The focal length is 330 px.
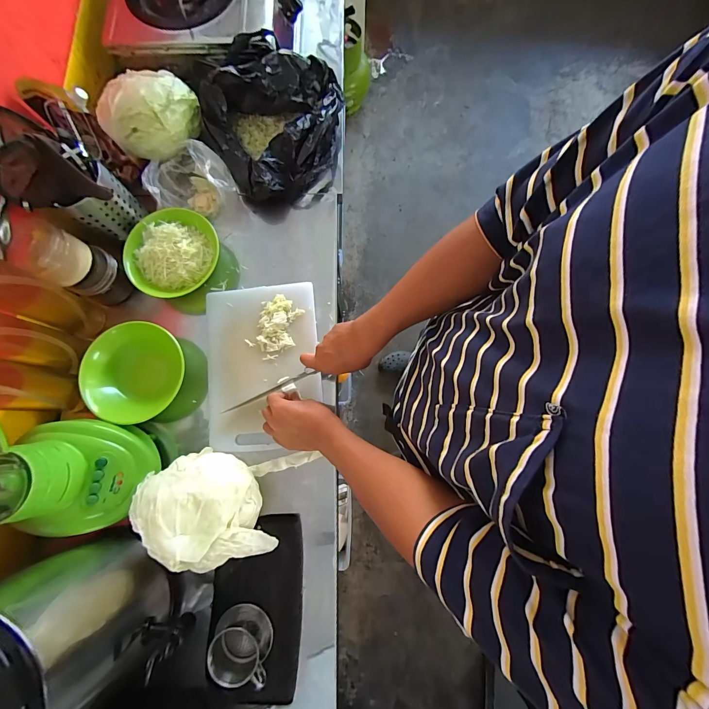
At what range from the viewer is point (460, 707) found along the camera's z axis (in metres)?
1.18

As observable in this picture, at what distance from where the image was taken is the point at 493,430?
0.26m

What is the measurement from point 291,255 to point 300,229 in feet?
0.20

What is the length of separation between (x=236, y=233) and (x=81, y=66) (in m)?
0.43

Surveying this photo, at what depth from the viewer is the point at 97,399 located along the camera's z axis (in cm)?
54.1

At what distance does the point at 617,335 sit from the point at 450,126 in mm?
1799

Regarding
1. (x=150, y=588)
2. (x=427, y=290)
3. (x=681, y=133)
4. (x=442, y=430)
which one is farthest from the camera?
(x=150, y=588)

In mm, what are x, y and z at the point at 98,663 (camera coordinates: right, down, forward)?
(-316, 381, 410)

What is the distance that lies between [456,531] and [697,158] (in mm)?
301

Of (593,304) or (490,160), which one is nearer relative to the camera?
(593,304)

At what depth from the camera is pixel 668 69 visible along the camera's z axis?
0.23 meters

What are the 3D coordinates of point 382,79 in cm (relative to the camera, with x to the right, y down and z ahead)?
(13.4, -131.9, 159.7)

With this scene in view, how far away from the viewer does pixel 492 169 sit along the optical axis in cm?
155.2

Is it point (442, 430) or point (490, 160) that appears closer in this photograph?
point (442, 430)

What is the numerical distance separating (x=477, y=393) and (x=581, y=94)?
2.09 metres

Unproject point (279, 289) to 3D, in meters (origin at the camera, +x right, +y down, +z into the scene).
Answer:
(-0.146, -0.127, 0.648)

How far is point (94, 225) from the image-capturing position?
58.0cm

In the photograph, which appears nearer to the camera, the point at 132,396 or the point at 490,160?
the point at 132,396

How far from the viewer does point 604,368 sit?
0.19 meters

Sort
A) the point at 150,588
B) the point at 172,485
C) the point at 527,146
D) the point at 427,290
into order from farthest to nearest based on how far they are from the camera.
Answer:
1. the point at 527,146
2. the point at 150,588
3. the point at 172,485
4. the point at 427,290

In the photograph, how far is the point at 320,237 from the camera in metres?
0.68

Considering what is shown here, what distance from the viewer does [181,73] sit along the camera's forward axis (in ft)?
2.22

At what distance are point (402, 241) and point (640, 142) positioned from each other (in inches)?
52.65
